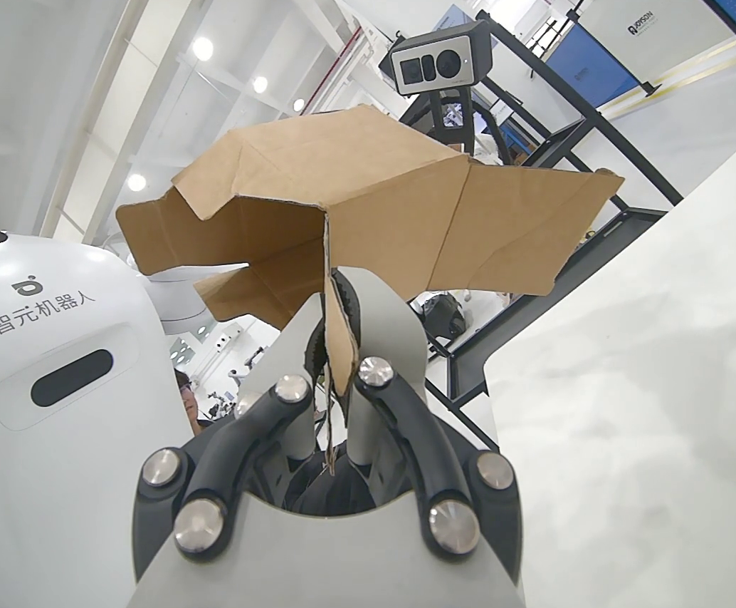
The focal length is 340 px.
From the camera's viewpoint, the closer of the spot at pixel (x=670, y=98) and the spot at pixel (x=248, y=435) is the spot at pixel (x=248, y=435).
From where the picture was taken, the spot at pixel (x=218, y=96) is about 3.8 meters away.
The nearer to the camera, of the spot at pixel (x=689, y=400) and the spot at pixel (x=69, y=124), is the spot at pixel (x=689, y=400).
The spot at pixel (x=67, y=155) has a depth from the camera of 2.9 meters.
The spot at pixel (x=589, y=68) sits 2.7 meters from the camera.
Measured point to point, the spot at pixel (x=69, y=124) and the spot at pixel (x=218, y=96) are 1.6 meters apart.
